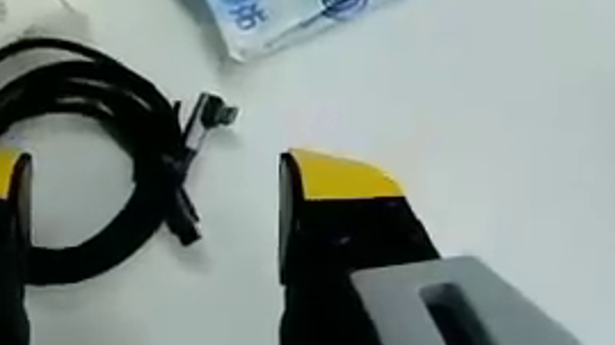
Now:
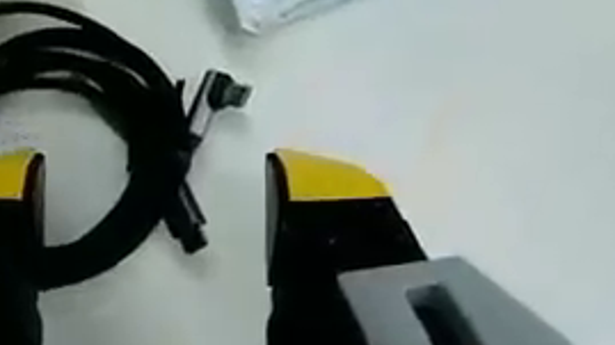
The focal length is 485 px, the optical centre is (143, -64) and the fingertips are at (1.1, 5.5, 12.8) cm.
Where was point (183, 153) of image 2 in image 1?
[179, 163]
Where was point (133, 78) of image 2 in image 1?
[138, 103]
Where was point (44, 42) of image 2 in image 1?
[61, 73]
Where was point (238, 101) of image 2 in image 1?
[227, 120]
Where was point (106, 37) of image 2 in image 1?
[114, 68]
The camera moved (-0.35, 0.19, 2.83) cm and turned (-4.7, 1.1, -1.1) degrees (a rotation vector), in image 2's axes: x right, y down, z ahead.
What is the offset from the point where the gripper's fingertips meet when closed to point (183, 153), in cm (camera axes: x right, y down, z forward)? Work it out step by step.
Match in image 1: (179, 163)
Lens distortion: too large to triangulate
Estimated depth: about 13.7 cm
Right of the camera: about 1.2 cm
Down from the camera: about 6.6 cm
From the fingertips = (right, down, depth) - fingertips = (1.2, 6.6, 13.7) - (1.1, 5.5, 12.8) = (0.1, 1.1, 0.9) cm
Between the fingers? maybe
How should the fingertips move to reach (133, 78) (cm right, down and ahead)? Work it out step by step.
Match in image 1: (138, 103)
Lens distortion: too large to triangulate
Estimated depth: about 16.3 cm
Right of the camera = (x - centre x) * depth / focal length = (133 - 143) * 16.3 / 485 = -0.3 cm
Down from the camera = (y - centre y) * depth / focal length = (78 - (-64)) * 16.3 / 485 = 4.8 cm
From the fingertips = (right, down, depth) - fingertips = (-0.3, 4.8, 16.3) - (1.1, 5.5, 12.8) = (-1.4, -0.7, 3.5) cm
Between the fingers? no
